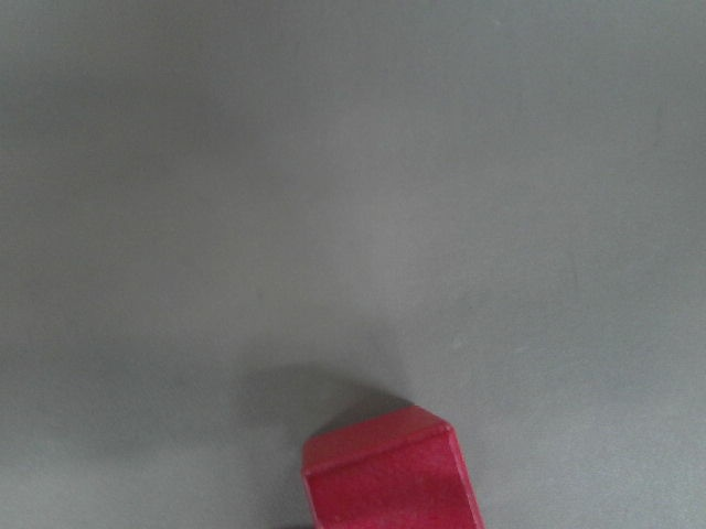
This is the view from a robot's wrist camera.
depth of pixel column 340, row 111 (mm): 229
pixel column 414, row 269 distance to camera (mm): 221
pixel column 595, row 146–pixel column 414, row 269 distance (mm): 105
